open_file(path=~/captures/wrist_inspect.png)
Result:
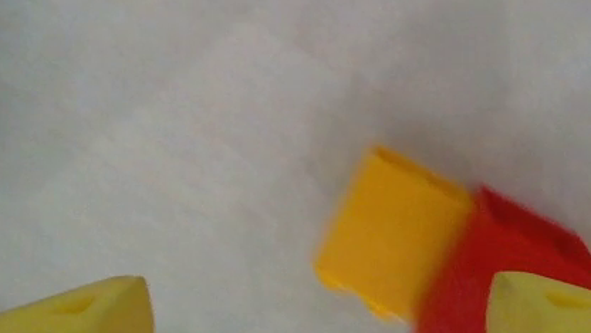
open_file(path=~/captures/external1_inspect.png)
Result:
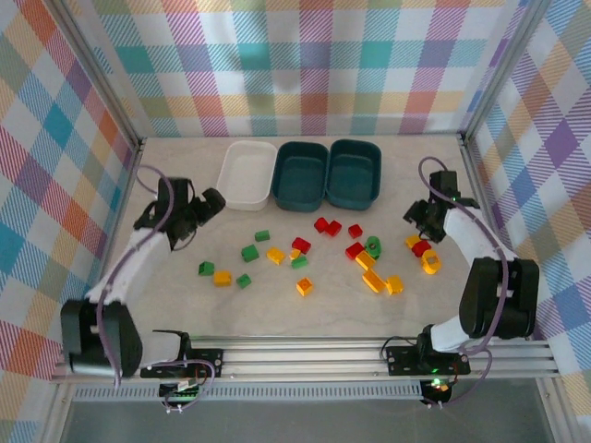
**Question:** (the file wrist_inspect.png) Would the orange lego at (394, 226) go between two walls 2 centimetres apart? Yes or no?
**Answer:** No

